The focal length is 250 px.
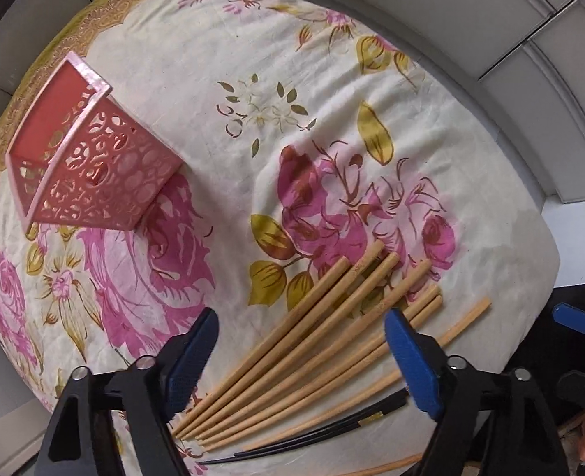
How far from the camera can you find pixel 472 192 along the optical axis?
163mm

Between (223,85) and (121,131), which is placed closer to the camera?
(121,131)

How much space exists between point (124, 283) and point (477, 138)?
316 millimetres

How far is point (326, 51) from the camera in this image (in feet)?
0.553

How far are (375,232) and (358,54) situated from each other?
0.151 meters

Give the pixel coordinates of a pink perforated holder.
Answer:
(86,171)

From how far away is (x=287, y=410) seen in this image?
6.15 inches

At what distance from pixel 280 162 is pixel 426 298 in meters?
0.137

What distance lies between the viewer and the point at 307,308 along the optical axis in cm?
16.2

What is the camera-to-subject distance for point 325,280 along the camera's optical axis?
160mm

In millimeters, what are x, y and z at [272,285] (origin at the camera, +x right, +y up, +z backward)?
(-13, -31, -164)

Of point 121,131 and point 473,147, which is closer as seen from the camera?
point 121,131

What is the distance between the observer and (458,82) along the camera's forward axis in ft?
1.534

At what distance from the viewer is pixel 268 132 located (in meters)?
0.168

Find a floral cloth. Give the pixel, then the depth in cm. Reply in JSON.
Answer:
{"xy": [324, 113], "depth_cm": 16.6}

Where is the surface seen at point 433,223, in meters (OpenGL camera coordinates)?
(0.101, 0.011, -0.163)

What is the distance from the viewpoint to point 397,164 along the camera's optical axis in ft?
0.537

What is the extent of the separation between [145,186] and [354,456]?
273 mm
